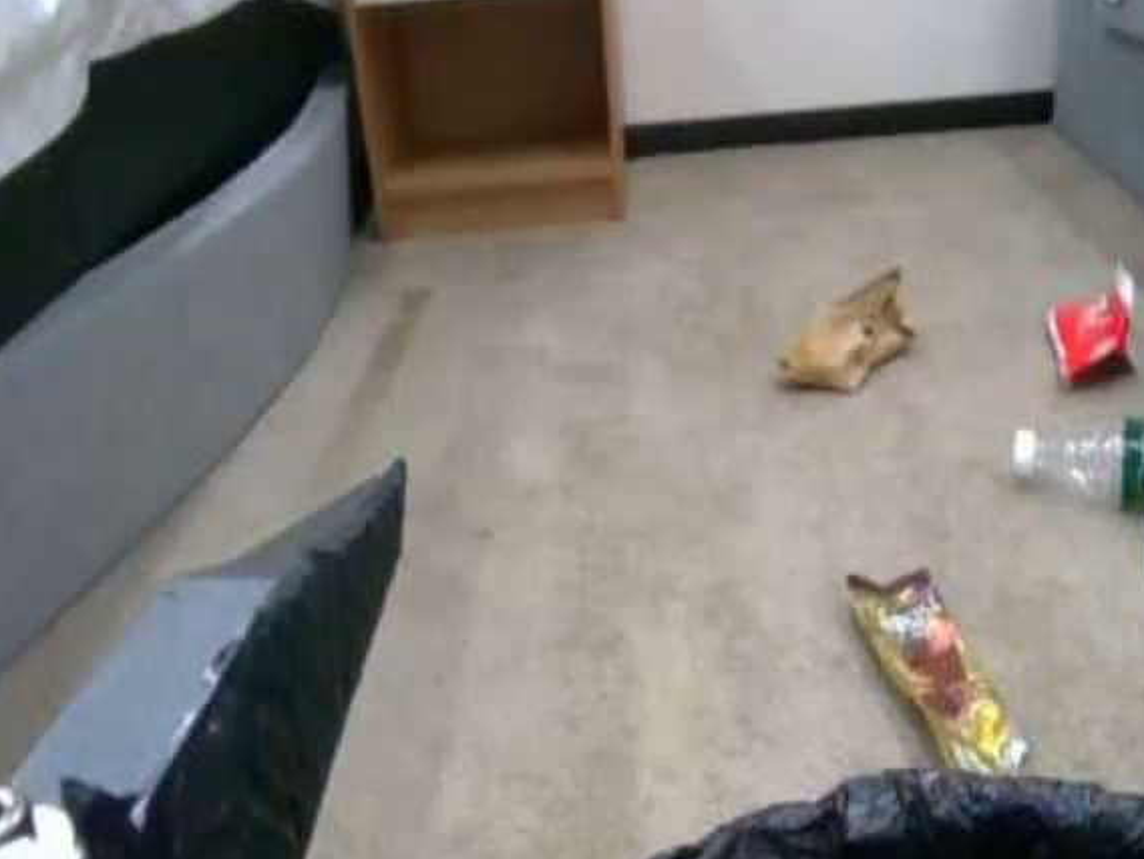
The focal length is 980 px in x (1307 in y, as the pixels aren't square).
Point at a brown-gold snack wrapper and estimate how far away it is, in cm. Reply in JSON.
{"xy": [939, 670], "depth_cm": 71.6}
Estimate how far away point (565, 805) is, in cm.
65.4
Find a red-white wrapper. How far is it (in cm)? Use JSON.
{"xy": [1094, 334], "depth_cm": 105.9}
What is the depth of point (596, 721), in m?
0.717
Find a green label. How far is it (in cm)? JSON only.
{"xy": [1136, 461], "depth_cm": 84.6}
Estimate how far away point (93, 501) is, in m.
0.866
